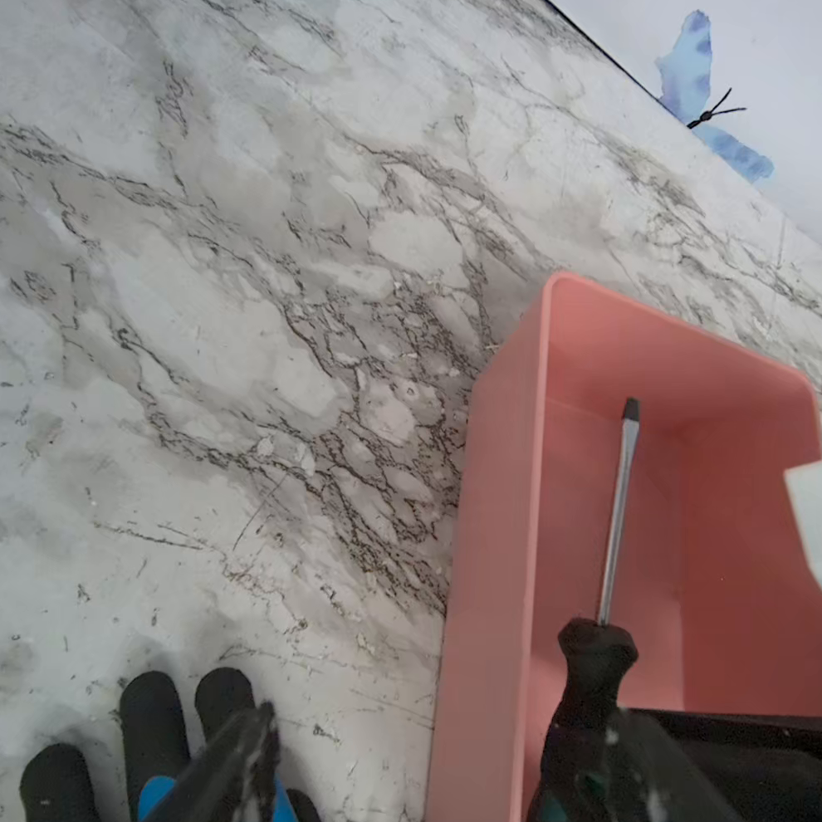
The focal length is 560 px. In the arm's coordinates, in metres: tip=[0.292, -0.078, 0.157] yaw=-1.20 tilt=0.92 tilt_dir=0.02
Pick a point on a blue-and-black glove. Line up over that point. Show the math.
Blue-and-black glove: pixel (153, 745)
Where the gripper would land: (284, 694)
Error right in the picture ≈ -0.044 m
Error up in the picture ≈ -0.012 m
Picture right, in the arm's axes = (cos(yaw), sin(yaw)) = (cos(-1.20), sin(-1.20)) = (0.362, -0.932)
Picture up, in the arm's axes = (-sin(yaw), cos(yaw)) = (0.932, 0.362)
Move = error right * picture right + error up * picture up = -0.044 * (0.362, -0.932) + (-0.012) * (0.932, 0.362) = (-0.027, 0.037) m
Target = tip + move = (0.292, -0.078) + (-0.027, 0.037) = (0.265, -0.041) m
Distance to move = sqrt((-0.027)^2 + 0.037^2) = 0.046 m
Lined up before moving (within 0.02 m)? 0.046 >= 0.02, so no
